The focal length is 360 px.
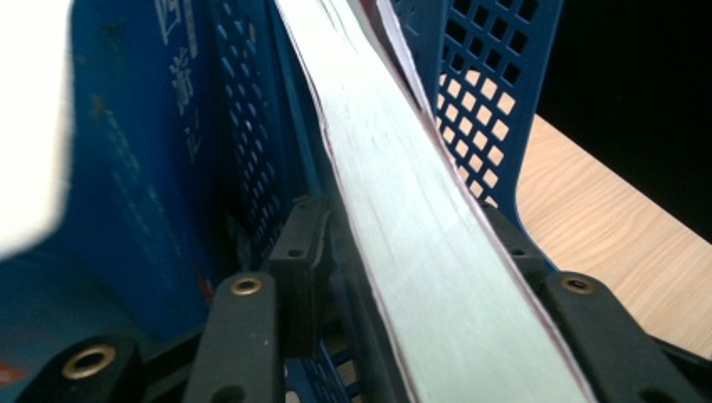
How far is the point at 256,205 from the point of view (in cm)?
23.9

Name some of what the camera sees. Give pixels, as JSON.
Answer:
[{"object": "pale page block", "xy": [418, 244]}, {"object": "perforated divider", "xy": [469, 93]}]

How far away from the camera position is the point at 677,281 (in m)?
0.38

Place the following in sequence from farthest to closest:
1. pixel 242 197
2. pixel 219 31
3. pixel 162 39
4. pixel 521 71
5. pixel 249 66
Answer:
pixel 242 197
pixel 521 71
pixel 219 31
pixel 249 66
pixel 162 39

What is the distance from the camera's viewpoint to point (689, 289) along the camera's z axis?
1.224 feet

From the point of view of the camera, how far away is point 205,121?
205 mm

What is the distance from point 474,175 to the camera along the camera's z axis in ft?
0.95

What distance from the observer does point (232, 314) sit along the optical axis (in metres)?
0.06

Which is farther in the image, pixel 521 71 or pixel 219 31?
pixel 521 71

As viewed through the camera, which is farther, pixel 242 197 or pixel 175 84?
pixel 242 197

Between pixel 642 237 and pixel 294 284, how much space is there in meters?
0.48

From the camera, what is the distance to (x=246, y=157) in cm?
22.7

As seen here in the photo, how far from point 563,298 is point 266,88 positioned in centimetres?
12.6

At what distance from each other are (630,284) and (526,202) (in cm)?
12.8

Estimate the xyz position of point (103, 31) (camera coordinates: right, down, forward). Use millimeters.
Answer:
(-62, -42, 89)

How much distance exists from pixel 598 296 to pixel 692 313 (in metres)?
0.42

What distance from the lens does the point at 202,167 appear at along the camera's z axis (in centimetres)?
20.4

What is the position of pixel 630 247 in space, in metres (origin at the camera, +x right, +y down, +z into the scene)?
(0.306, 0.052, 0.400)
